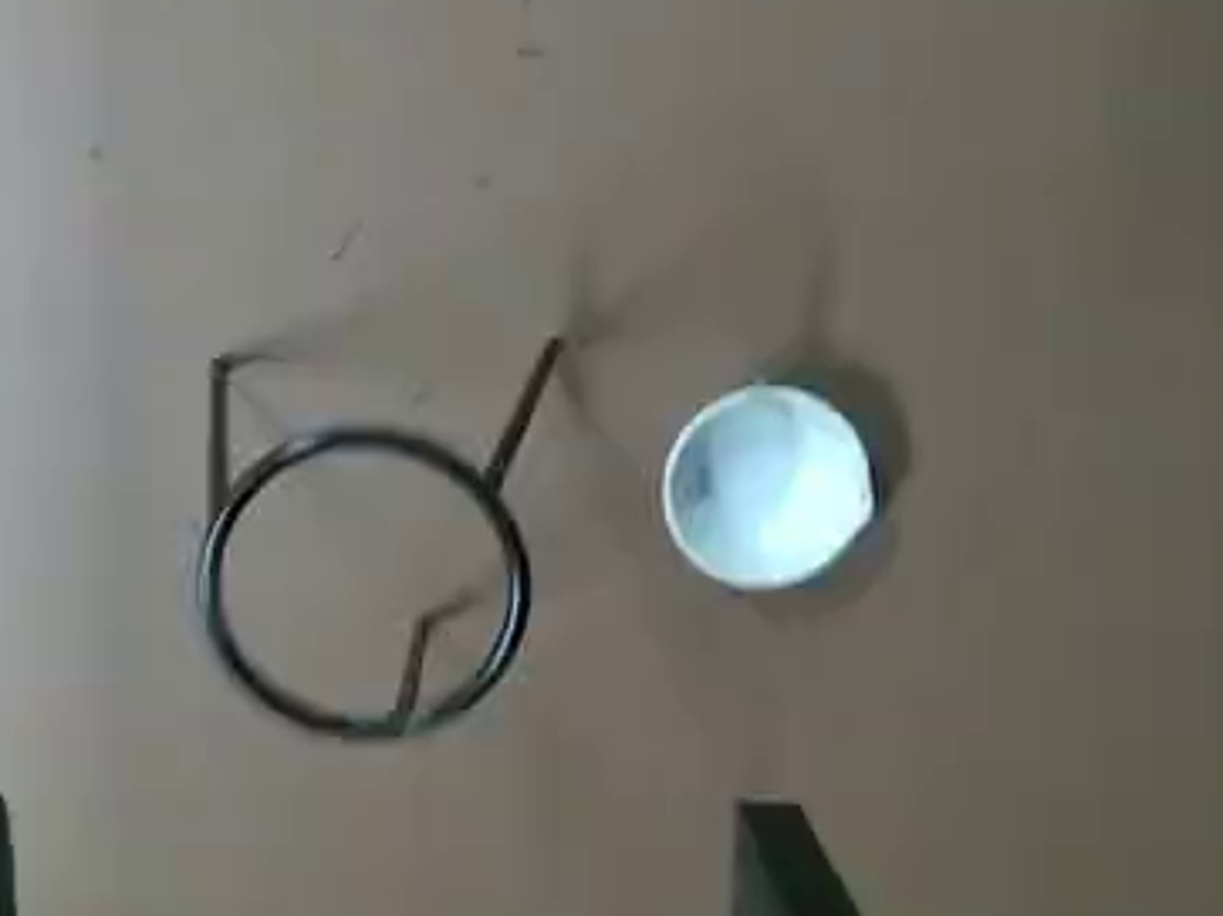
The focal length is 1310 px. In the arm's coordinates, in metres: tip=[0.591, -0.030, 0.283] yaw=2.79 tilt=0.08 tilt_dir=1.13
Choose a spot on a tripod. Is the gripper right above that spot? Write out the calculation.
Tripod: at (366, 566)
Going straight down, the gripper lands at: (436, 365)
Offset right in the image ≈ -0.024 m
Offset up in the image ≈ -0.070 m
Image right, in the arm's axes = (cos(yaw), sin(yaw)) = (cos(2.79), sin(2.79)) = (-0.939, 0.344)
Image up, in the arm's axes = (-sin(yaw), cos(yaw)) = (-0.344, -0.939)
Move = offset right × image right + offset up × image up = -0.024 × (-0.939, 0.344) + (-0.070) × (-0.344, -0.939) = (0.047, 0.057) m
Target = tip + move = (0.591, -0.030) + (0.047, 0.057) = (0.638, 0.027) m
Length of the move = √(0.047² + 0.057²) = 0.074 m
Lined up (within 0.02 m)? 0.074 ≥ 0.02, so no
